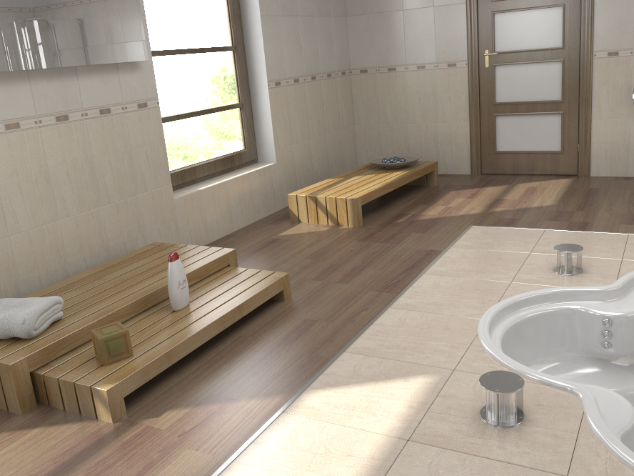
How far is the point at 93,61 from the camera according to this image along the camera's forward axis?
3499mm

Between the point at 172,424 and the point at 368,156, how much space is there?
4586mm

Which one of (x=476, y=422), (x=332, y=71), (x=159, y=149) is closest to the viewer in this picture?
(x=476, y=422)

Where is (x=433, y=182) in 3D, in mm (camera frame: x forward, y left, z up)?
(5714, -1053, 502)

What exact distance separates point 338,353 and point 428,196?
9.39 feet

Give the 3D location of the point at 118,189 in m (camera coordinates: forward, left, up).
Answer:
(3.82, 1.19, 0.29)

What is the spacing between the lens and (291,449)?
2123 millimetres

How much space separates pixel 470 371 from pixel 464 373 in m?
0.03

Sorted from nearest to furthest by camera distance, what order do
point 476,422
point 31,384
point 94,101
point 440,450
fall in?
1. point 440,450
2. point 476,422
3. point 31,384
4. point 94,101

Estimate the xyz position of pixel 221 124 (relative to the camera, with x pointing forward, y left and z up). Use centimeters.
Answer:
(493, 74, 88)

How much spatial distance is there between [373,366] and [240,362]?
0.58 metres

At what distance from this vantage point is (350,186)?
5019 millimetres

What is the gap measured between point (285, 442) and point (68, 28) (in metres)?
2.46

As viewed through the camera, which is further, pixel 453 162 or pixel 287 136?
pixel 453 162

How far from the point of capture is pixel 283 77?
531 centimetres

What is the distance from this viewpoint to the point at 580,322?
3105 millimetres

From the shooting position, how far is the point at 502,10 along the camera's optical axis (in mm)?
5489

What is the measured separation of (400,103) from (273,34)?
162cm

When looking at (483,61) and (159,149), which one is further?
(483,61)

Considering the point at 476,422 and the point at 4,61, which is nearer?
the point at 476,422

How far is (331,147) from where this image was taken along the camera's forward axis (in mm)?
6112

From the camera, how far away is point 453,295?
3250 millimetres

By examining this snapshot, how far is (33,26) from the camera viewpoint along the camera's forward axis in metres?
3.16
